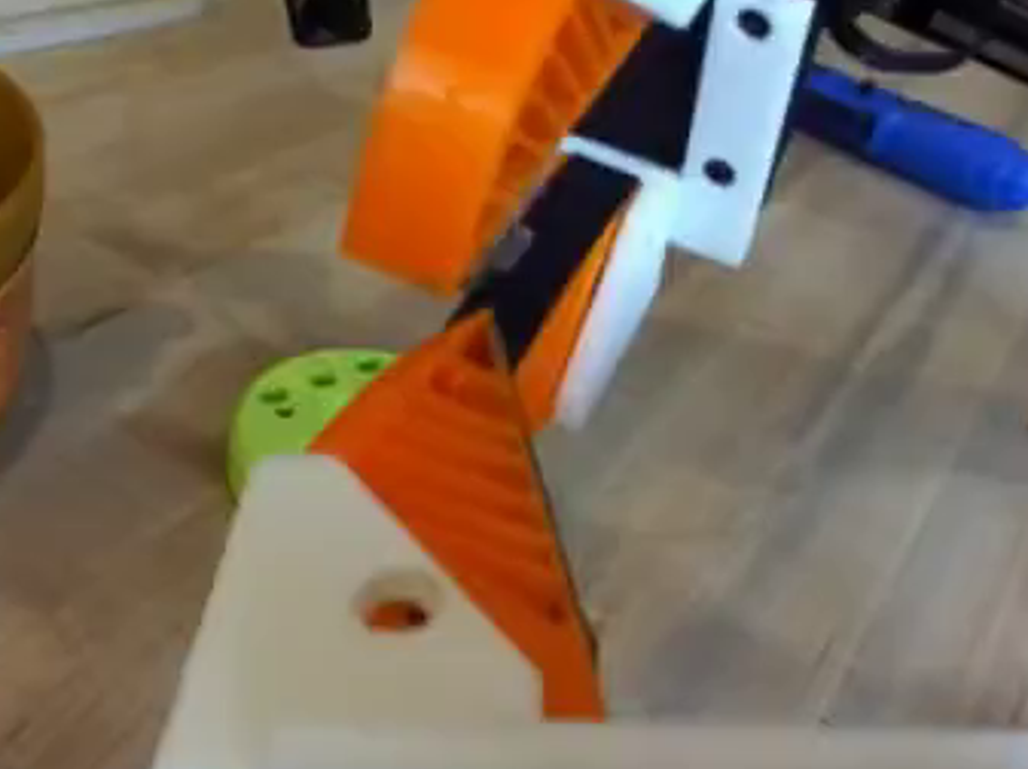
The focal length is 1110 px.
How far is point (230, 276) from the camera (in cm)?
44.6
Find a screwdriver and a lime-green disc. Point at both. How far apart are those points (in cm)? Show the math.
Screwdriver: pixel (925, 148), depth ≈ 66.5 cm
Lime-green disc: pixel (309, 386), depth ≈ 37.9 cm
Difference in the image plane ≈ 33.6 cm
Depth difference = 66.5 - 37.9 = 28.6 cm
Total distance = sqrt(difference in the image plane^2 + depth difference^2) = sqrt(33.6^2 + 28.6^2) = 44.1 cm
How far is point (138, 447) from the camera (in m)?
0.364
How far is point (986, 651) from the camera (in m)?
0.388
